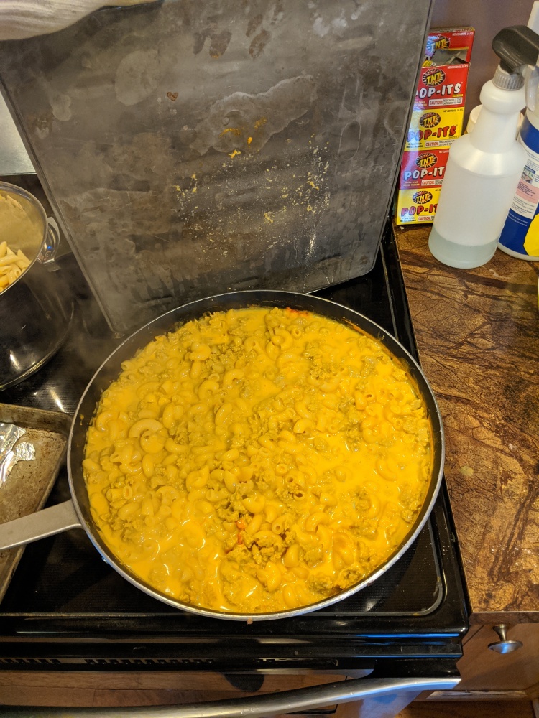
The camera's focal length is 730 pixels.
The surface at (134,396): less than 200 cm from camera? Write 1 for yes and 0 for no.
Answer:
1
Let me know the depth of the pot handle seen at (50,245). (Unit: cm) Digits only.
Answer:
79.5
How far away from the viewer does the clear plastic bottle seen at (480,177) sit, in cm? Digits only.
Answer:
76.9
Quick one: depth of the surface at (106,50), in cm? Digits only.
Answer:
59.4
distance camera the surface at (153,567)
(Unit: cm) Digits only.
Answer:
66.1
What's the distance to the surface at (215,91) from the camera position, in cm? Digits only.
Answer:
64.2
